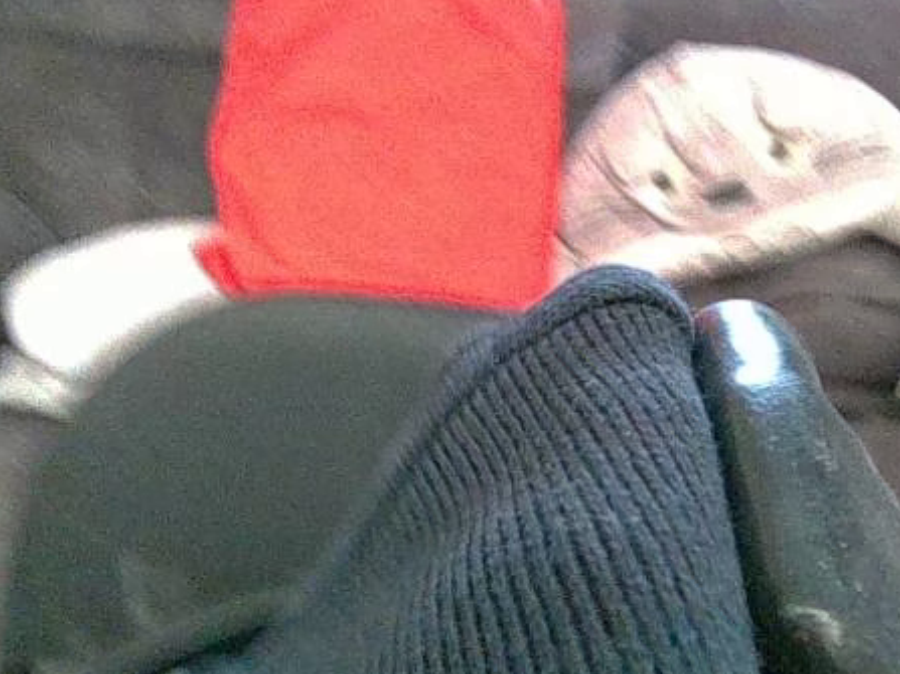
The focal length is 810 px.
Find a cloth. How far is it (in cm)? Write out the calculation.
Location: (391, 101)
Edge pixels: (225, 65), (561, 86)
Span in the image = sqrt((561 - 225)^2 + (86 - 65)^2) = 337 px
True span ≈ 37.7 cm
Distance from the camera = focal length * true span / span in the image = 810 * 37.7 / 337 = 90.6 cm
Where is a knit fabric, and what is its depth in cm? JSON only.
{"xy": [530, 618], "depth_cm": 5.9}
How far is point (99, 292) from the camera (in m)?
0.77
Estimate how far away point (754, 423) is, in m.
0.07
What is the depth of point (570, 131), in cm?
98.5
